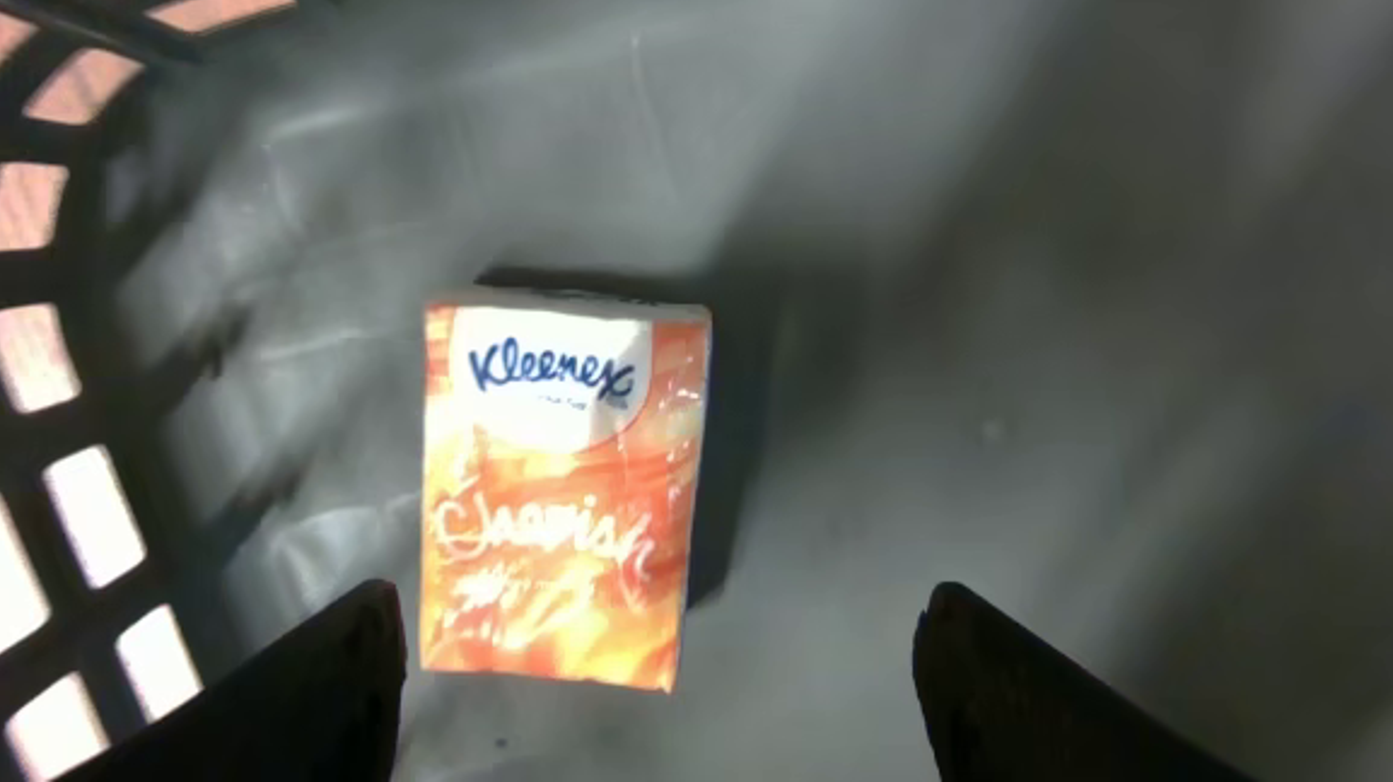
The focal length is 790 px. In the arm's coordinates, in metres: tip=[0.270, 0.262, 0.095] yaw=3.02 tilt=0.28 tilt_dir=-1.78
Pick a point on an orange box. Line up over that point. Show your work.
Orange box: pixel (563, 372)
Going straight down, the gripper lands at: (641, 504)
Offset right in the picture: about -0.013 m
Offset up in the picture: about 0.024 m
Picture right, in the arm's axes = (cos(yaw), sin(yaw)) = (cos(3.02), sin(3.02)) = (-0.993, 0.121)
Picture up, in the arm's axes = (-sin(yaw), cos(yaw)) = (-0.121, -0.993)
Move = offset right * picture right + offset up * picture up = -0.013 * (-0.993, 0.121) + 0.024 * (-0.121, -0.993) = (0.010, -0.025) m
New position = tip + move = (0.270, 0.262) + (0.010, -0.025) = (0.280, 0.237) m
Distance to move = sqrt(0.010^2 + (-0.025)^2) = 0.027 m
Lined up already (within 0.02 m)? 0.027 >= 0.02, so no
